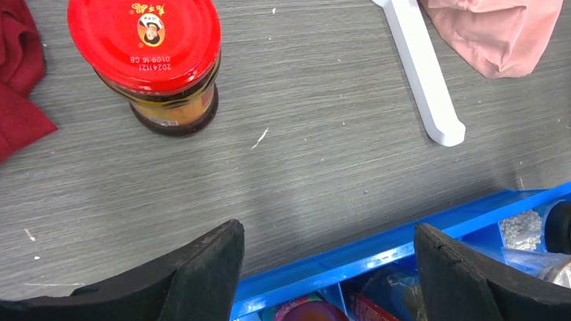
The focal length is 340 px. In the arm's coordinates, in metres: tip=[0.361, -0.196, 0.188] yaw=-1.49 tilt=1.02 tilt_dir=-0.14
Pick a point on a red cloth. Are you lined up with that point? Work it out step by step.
Red cloth: pixel (24, 124)
Where the gripper would land if lowered vertically: (267, 226)
Error right in the picture ≈ -0.170 m
Error up in the picture ≈ 0.069 m
Picture right, in the arm's axes = (cos(yaw), sin(yaw)) = (cos(-1.49), sin(-1.49)) = (0.081, -0.997)
Picture up, in the arm's axes = (-sin(yaw), cos(yaw)) = (0.997, 0.081)
Move = error right × picture right + error up × picture up = -0.170 × (0.081, -0.997) + 0.069 × (0.997, 0.081) = (0.055, 0.175) m
New position = tip + move = (0.361, -0.196) + (0.055, 0.175) = (0.416, -0.021) m
Length of the move = √(0.055² + 0.175²) = 0.183 m
Lined up (within 0.02 m)? 0.183 ≥ 0.02, so no
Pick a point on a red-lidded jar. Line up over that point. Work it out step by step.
Red-lidded jar: pixel (145, 35)
Where the gripper would land if lowered vertically: (267, 226)
Error right in the picture ≈ -0.081 m
Error up in the picture ≈ 0.090 m
Picture right, in the arm's axes = (cos(yaw), sin(yaw)) = (cos(-1.49), sin(-1.49)) = (0.081, -0.997)
Picture up, in the arm's axes = (-sin(yaw), cos(yaw)) = (0.997, 0.081)
Move = error right × picture right + error up × picture up = -0.081 × (0.081, -0.997) + 0.090 × (0.997, 0.081) = (0.083, 0.088) m
New position = tip + move = (0.361, -0.196) + (0.083, 0.088) = (0.444, -0.108) m
Length of the move = √(0.083² + 0.088²) = 0.121 m
Lined up before the move (within 0.02 m)? 0.121 ≥ 0.02, so no
